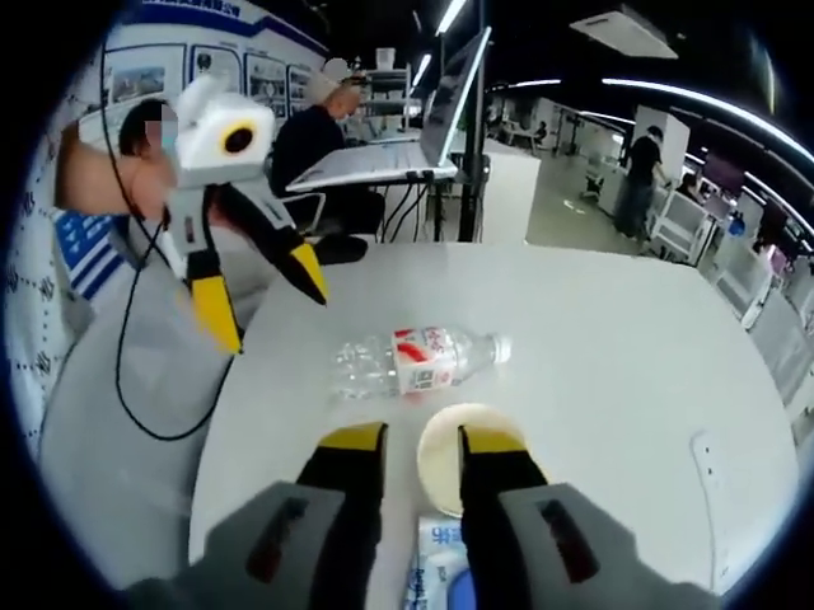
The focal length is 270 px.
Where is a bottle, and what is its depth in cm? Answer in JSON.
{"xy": [408, 361], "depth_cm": 22.3}
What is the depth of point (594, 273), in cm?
43.2
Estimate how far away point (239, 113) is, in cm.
10.8
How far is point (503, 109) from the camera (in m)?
4.038
